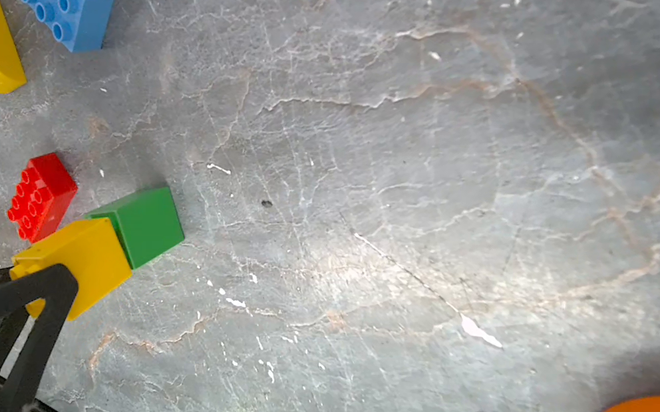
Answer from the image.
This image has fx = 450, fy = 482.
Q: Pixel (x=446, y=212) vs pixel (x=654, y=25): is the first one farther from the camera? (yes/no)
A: yes
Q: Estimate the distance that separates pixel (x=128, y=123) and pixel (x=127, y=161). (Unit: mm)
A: 23 millimetres
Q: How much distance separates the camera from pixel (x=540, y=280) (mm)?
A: 174 millimetres
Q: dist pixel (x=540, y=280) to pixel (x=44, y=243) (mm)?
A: 212 millimetres
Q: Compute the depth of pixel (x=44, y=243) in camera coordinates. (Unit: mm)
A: 197 millimetres
